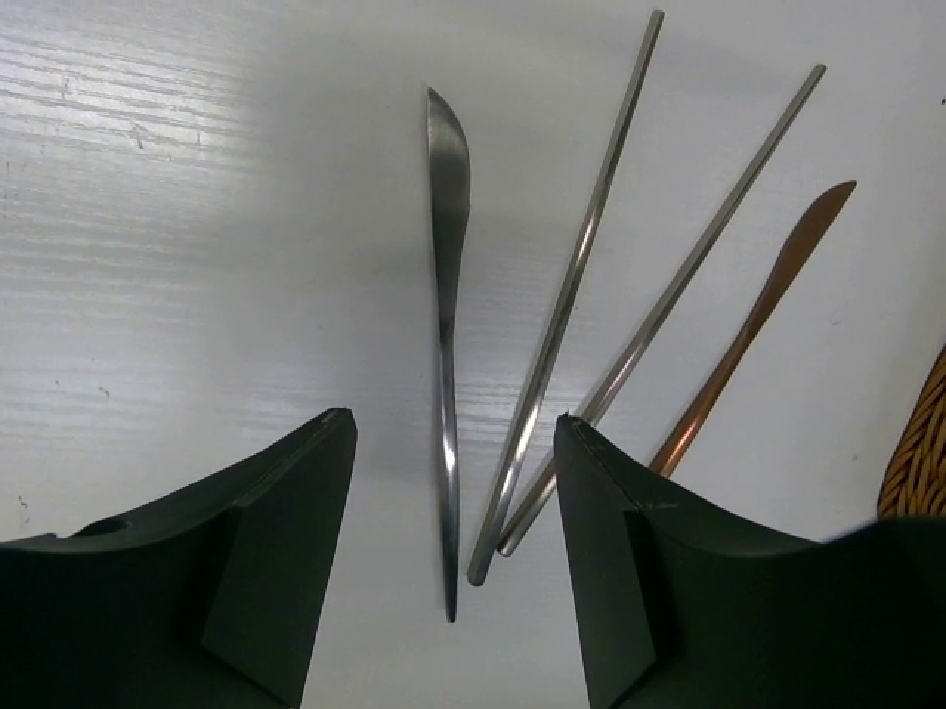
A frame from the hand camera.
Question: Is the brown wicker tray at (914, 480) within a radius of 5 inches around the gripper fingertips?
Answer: No.

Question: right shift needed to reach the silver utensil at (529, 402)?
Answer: Yes.

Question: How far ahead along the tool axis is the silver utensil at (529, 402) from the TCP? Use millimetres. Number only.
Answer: 53

